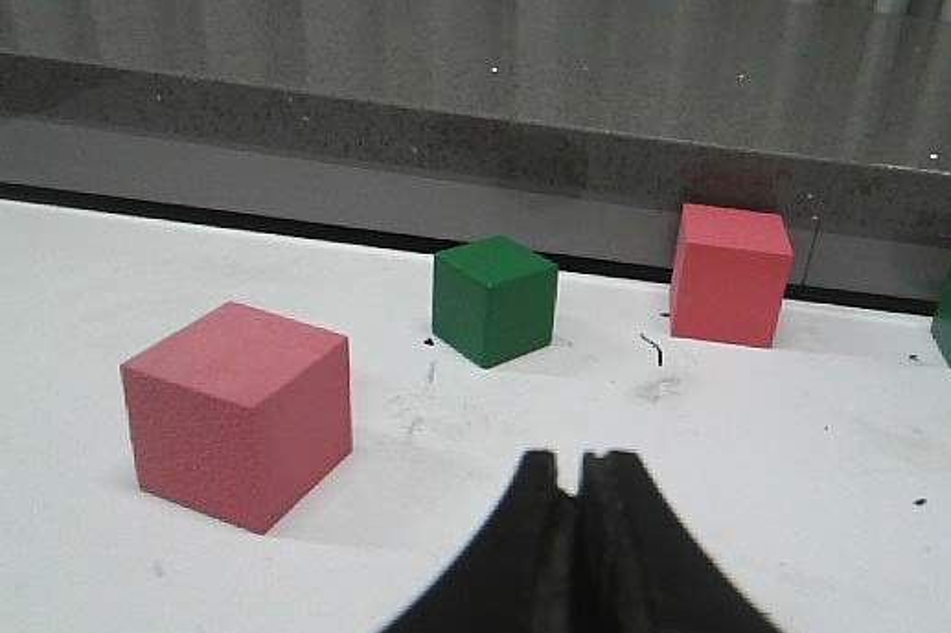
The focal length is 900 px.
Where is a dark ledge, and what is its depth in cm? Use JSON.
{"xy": [591, 131], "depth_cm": 54.6}
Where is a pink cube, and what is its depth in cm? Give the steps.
Location: (238, 413)
Edges: (122, 378), (352, 450)
Size in the image = √((352 - 122)² + (450 - 378)²) = 241 px
Physical size ≈ 9.6 cm
Depth = focal length × physical size / size in the image = 900 × 9.6 / 241 = 35.9 cm
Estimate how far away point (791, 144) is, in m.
0.561
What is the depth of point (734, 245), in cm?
50.0
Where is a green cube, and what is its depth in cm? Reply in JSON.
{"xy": [492, 297], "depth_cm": 45.4}
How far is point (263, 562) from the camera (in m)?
0.339
